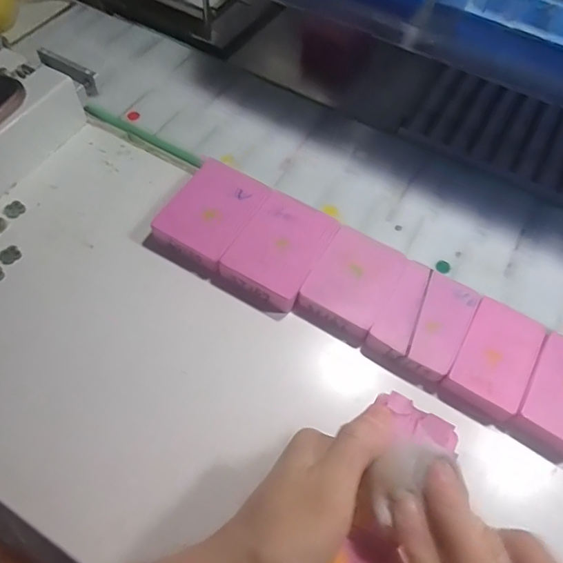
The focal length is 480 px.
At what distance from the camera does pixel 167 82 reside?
43.0cm

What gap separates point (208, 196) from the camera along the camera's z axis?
13.92 inches

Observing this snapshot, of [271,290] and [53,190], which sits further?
[53,190]

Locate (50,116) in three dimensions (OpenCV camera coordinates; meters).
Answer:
(-0.181, -0.129, 0.373)

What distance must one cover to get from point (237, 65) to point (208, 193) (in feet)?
0.589

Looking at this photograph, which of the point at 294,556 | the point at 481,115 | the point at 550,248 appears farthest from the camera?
the point at 481,115

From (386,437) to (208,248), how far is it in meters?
0.177

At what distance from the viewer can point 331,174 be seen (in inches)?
15.26

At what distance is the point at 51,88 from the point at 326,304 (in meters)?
0.270

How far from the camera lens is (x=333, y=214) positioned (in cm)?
36.5

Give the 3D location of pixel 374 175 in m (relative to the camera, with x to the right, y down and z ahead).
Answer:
(0.076, -0.087, 0.389)

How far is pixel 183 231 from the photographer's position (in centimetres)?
33.7

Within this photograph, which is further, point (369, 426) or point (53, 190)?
point (53, 190)

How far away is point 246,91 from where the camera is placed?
434 millimetres

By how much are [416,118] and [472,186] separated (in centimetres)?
9.4

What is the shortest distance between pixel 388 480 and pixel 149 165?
0.990 ft

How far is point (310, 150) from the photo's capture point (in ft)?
1.316

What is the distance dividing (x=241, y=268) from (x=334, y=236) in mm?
72

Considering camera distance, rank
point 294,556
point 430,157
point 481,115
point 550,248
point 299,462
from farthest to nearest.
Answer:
point 481,115, point 430,157, point 550,248, point 299,462, point 294,556

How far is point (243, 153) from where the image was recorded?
39.0 cm

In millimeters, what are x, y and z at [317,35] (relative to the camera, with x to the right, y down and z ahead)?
(34, -239, 461)

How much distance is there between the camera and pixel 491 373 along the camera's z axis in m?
0.297

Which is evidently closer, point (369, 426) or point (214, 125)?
point (369, 426)
